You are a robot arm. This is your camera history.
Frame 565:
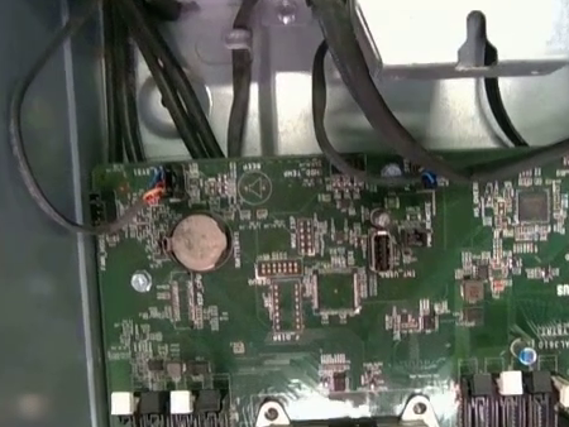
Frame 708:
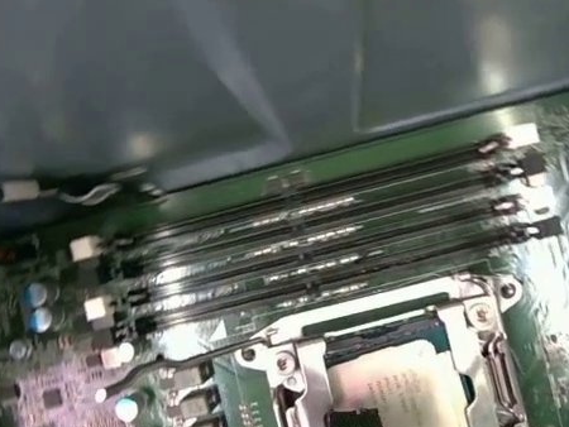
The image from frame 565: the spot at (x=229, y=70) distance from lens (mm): 202
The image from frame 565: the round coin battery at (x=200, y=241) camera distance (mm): 183
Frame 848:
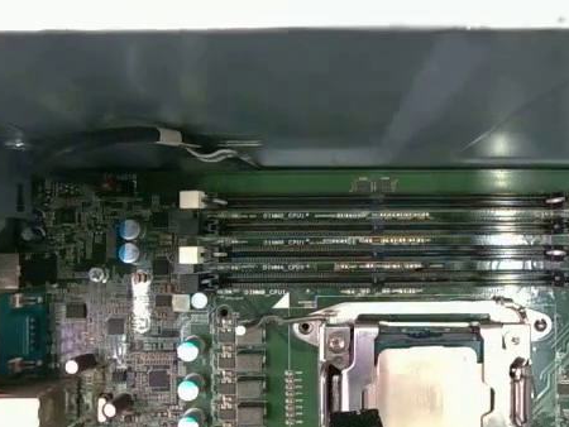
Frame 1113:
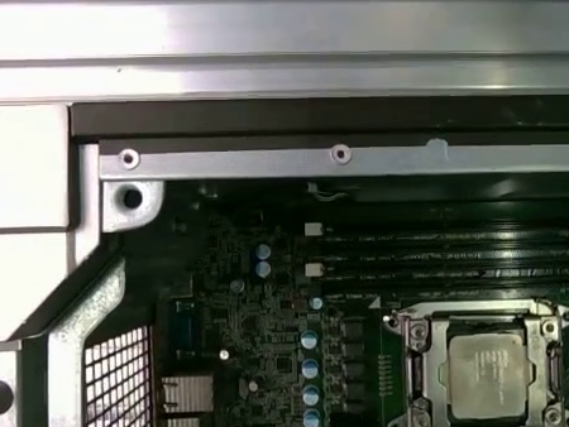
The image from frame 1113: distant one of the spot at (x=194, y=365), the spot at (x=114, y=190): spot at (x=194, y=365)
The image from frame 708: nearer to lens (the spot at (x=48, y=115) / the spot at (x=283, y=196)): spot at (x=48, y=115)
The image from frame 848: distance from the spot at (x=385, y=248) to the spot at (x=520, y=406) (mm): 81
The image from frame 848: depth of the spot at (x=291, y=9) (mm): 53
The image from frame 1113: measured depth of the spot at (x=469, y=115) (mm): 117
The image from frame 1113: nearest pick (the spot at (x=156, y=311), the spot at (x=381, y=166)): spot at (x=381, y=166)
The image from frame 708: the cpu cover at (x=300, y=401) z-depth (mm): 167
